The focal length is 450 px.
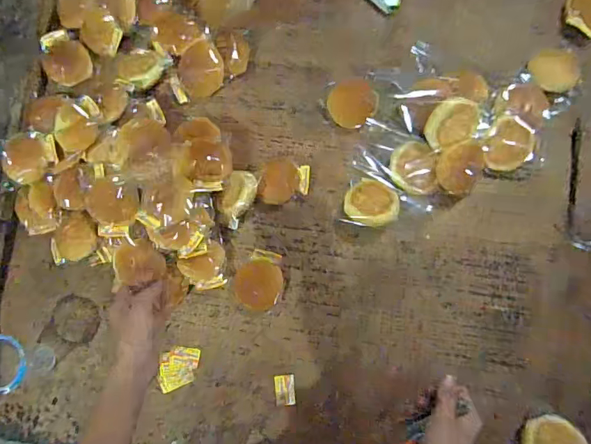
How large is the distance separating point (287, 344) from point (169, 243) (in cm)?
29.0

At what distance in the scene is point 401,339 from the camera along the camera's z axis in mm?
814

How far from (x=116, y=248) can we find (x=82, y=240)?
7.9 centimetres

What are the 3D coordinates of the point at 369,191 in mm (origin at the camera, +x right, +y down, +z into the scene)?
(134, -52, 847)

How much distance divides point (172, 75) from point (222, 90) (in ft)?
0.345

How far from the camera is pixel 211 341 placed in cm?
82.4

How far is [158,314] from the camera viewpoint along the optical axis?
816 mm

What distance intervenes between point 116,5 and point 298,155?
472 mm

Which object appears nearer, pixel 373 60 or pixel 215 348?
pixel 215 348

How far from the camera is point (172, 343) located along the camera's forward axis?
0.813 metres

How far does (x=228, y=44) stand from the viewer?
93.2cm

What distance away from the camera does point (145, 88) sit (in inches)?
35.92

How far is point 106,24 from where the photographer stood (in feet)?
3.039

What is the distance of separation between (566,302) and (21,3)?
1199 millimetres

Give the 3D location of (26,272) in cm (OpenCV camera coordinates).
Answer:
(-53.8, 10.1, 84.6)

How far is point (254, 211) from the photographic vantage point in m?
0.853

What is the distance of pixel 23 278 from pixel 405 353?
75.7 cm

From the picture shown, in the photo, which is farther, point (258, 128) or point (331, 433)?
point (258, 128)

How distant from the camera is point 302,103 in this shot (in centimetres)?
91.8

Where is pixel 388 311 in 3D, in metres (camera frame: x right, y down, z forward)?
(0.170, 0.169, 0.828)

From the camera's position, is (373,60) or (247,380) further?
(373,60)
